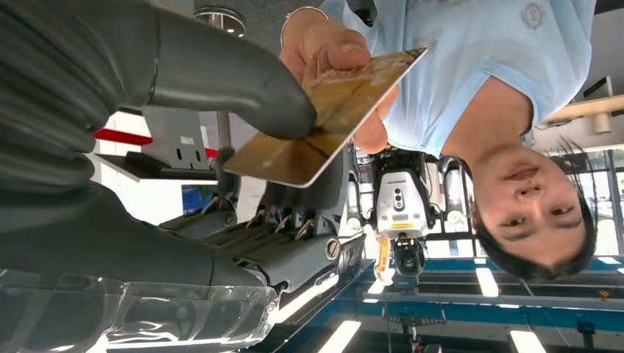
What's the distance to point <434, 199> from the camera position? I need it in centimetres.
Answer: Approx. 189.1 centimetres
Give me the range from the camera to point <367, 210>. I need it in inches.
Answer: Approx. 78.2 inches
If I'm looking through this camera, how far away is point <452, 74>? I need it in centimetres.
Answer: Approx. 57.8 centimetres
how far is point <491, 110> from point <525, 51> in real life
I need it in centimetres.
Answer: Approx. 11.4 centimetres
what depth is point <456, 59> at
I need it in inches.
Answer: Approx. 22.5 inches
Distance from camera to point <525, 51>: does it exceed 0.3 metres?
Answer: Yes
